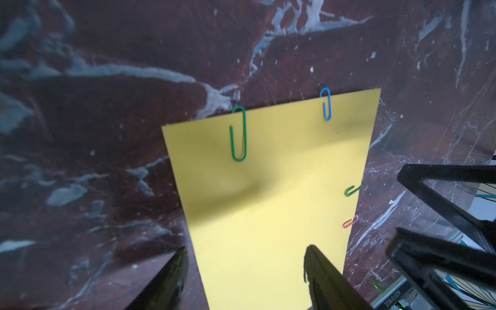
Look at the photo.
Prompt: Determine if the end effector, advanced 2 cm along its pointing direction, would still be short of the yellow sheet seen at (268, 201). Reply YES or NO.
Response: YES

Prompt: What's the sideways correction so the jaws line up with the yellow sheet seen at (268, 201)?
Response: right by 1.4 cm

